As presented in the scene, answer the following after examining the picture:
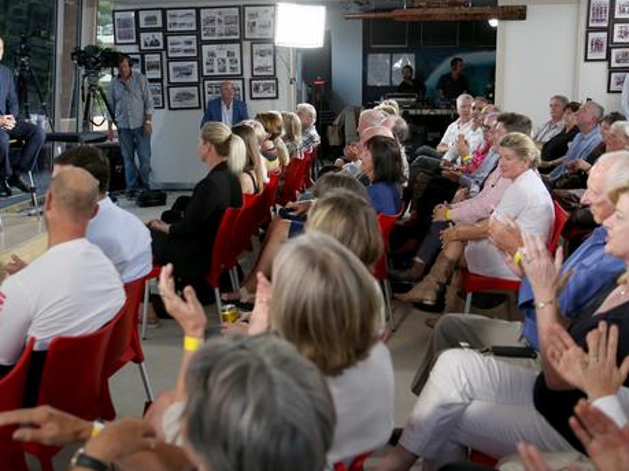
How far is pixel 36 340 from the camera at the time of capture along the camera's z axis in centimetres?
239

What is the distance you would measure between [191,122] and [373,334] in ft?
28.4

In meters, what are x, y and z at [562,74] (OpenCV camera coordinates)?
(3.21, -2.09, 9.93)

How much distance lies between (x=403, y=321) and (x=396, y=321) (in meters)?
0.04

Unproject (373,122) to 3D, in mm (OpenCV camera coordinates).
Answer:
(548, -1056, 7075)

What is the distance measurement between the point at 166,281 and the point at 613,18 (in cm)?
898

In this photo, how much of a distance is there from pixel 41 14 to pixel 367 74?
25.9 ft

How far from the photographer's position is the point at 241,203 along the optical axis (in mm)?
5052

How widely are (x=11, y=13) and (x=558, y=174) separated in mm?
6279

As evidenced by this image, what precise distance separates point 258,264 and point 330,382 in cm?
303

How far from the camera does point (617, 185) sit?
293 cm

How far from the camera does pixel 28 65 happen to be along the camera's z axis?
849 cm

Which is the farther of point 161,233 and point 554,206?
point 161,233

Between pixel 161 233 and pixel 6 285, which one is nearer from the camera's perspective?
pixel 6 285

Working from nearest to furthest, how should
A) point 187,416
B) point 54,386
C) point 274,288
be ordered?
point 187,416, point 274,288, point 54,386

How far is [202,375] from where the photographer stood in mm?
1259

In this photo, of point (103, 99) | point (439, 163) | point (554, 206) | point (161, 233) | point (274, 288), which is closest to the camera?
point (274, 288)

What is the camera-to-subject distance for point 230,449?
1196 millimetres

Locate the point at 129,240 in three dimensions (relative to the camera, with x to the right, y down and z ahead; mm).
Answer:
(-890, 23, 3595)

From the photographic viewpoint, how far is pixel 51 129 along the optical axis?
950 centimetres

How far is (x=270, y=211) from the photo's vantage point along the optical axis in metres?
6.54

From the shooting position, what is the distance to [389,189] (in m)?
4.76
